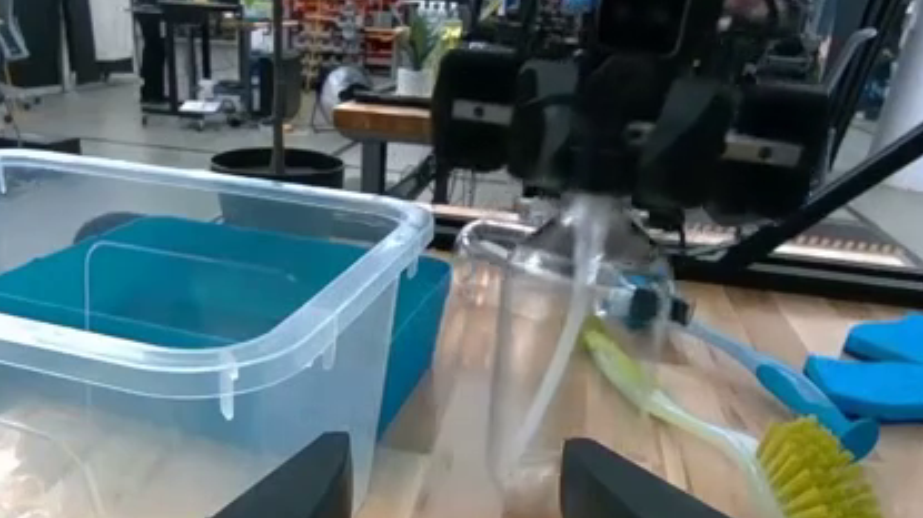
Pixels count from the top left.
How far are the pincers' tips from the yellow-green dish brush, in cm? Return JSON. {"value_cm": 30.2}
